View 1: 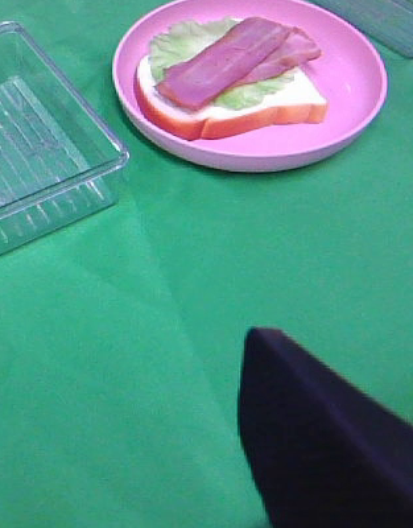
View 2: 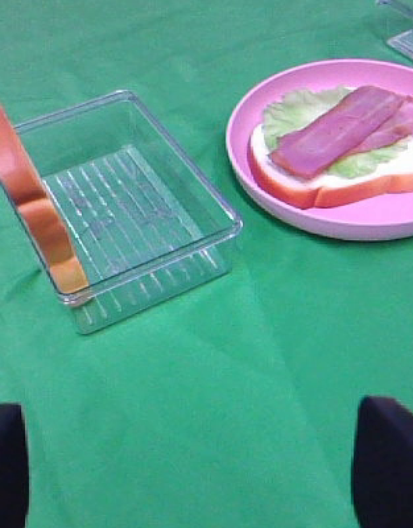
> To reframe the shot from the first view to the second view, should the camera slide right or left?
left
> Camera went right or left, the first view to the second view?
left
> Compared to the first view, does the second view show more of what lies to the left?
yes
